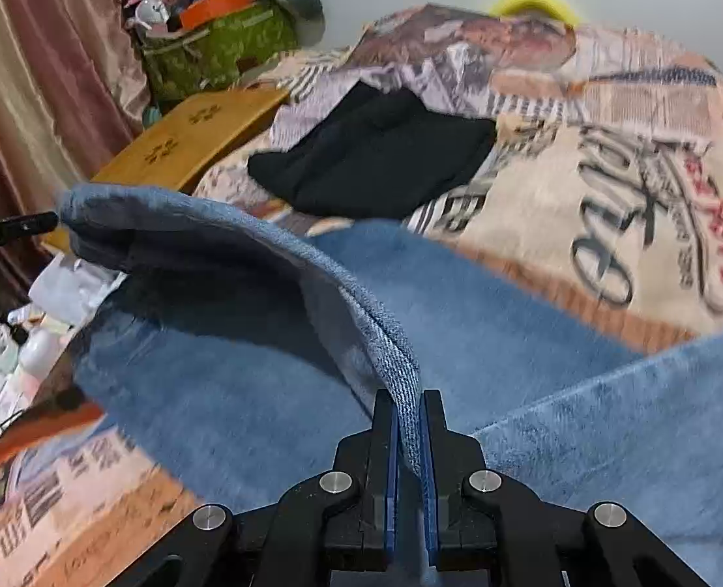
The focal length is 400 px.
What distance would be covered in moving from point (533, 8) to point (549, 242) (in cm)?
125.9

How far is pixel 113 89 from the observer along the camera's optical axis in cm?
134.8

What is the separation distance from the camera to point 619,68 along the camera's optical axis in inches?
17.28

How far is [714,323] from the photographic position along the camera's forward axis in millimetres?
215

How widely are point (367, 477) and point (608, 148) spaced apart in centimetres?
38.6

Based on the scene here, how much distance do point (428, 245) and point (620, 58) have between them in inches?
19.51

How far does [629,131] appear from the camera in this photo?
16.33 inches

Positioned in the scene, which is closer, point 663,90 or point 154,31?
point 663,90

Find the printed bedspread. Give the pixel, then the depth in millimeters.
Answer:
(642,187), 278 millimeters

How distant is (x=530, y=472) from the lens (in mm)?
131

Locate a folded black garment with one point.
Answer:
(373,159)

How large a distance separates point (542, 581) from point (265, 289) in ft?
0.676

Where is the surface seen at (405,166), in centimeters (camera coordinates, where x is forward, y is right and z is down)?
(43.7, 4.8, -14.3)

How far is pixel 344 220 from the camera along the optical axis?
0.433 metres

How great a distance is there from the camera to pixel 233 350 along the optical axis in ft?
0.695

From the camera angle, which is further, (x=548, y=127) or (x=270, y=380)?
(x=548, y=127)

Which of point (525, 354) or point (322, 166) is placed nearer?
point (525, 354)

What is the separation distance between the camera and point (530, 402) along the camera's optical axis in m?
0.174

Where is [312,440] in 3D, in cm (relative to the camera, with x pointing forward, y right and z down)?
(16.2, -2.2, 6.2)
